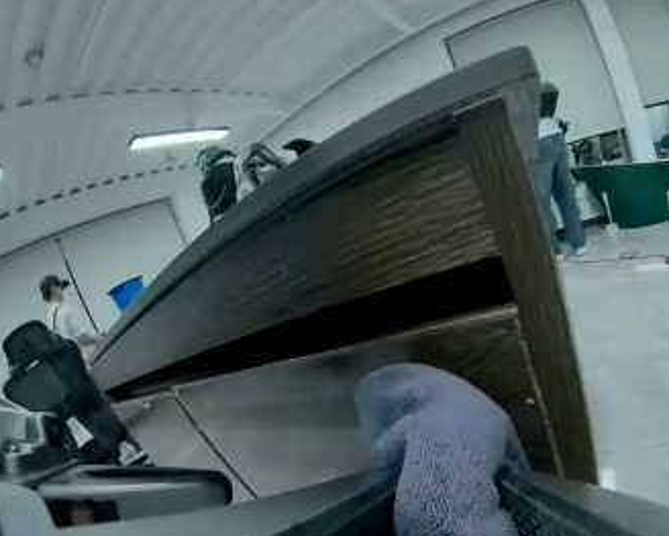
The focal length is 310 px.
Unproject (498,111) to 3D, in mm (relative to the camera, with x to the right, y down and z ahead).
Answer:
(51, -56, 91)

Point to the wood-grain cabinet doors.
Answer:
[351,380]

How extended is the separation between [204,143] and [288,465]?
5.229 metres

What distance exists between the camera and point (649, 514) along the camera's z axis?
0.030 metres

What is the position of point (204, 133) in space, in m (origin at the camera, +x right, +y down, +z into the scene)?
(-1.516, -1.509, 3.622)

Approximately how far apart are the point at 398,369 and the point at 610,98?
3.904m

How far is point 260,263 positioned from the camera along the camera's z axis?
0.178m

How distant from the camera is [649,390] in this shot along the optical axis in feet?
1.847

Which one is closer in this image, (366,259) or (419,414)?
(419,414)

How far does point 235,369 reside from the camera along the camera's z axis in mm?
242

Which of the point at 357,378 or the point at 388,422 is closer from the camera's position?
the point at 388,422

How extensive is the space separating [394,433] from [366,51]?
4247mm

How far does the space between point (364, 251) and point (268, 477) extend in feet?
0.953

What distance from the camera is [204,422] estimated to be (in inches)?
12.76

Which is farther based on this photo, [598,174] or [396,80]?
[396,80]

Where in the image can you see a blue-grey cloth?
(449, 512)

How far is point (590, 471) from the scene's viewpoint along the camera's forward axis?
3.90 inches

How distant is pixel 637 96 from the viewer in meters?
1.985

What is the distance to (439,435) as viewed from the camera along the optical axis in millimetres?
84
